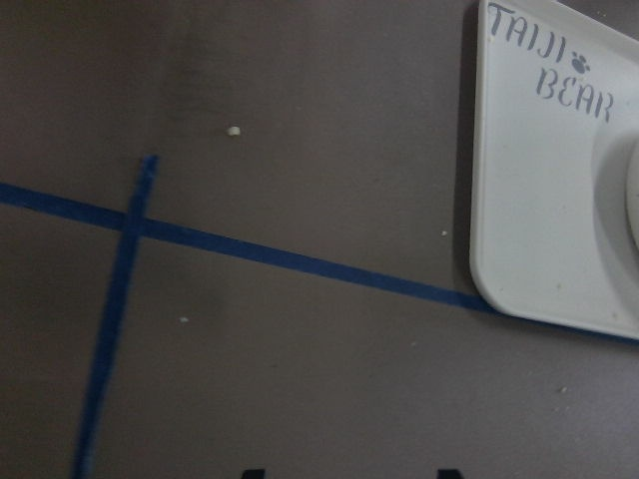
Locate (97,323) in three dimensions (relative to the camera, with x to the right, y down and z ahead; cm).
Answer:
(-10.8, 4.0, 22.6)

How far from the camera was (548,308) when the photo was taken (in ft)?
1.043

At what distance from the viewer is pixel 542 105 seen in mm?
360

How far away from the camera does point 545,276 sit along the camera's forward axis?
0.326 metres

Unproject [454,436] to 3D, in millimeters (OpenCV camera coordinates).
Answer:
(80, 116, 277)

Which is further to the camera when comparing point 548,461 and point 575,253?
point 575,253

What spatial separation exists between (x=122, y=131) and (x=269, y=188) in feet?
0.276

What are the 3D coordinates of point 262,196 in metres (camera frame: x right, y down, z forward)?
(-0.033, -0.027, 0.268)

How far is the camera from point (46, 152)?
23.5 centimetres

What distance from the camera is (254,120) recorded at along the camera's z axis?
0.276 m

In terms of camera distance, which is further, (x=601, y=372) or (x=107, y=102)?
(x=601, y=372)

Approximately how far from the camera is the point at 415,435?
0.883 feet

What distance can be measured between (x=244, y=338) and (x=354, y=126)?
15.0cm

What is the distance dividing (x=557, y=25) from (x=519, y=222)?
0.185 metres

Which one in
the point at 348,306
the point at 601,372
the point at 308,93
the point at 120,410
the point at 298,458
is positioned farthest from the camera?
the point at 601,372

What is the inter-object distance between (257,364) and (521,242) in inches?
7.92

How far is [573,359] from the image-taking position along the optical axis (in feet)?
1.047

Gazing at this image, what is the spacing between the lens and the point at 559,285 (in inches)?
12.94

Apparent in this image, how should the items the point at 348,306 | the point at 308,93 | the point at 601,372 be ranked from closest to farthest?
the point at 348,306 → the point at 308,93 → the point at 601,372

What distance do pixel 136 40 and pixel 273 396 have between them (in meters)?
0.211

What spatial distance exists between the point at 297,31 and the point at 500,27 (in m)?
0.171

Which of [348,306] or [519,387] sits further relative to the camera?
[519,387]

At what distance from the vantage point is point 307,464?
24.5cm
